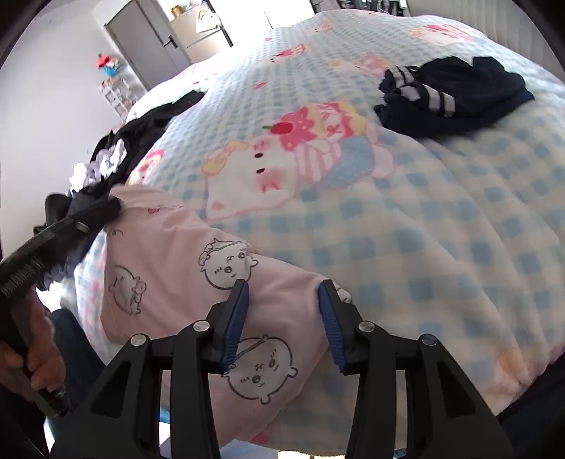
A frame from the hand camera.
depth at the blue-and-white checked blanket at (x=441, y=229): 10.6 centimetres
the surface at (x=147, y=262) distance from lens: 13.3 centimetres
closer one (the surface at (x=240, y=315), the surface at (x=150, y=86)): the surface at (x=240, y=315)
